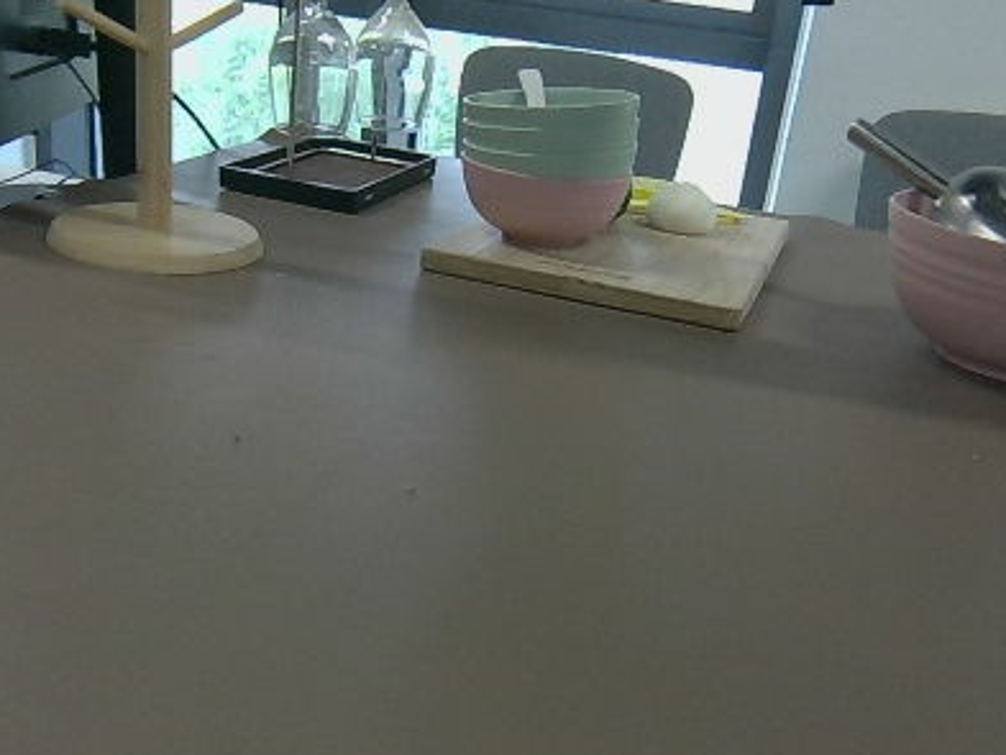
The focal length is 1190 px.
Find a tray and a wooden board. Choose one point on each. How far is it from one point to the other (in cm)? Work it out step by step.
Tray: at (336, 172), depth ≈ 106.1 cm
Wooden board: at (700, 280), depth ≈ 85.7 cm
Offset across the image ≈ 31.6 cm
Depth offset = 106.1 − 85.7 = 20.4 cm
Straight-line distance = √(offset across the image² + depth offset²) = √(31.6² + 20.4²) = 37.6 cm
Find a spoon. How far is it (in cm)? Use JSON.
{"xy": [989, 203], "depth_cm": 77.4}
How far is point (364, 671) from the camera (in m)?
0.406
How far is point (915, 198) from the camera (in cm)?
81.7
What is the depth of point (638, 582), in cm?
48.1
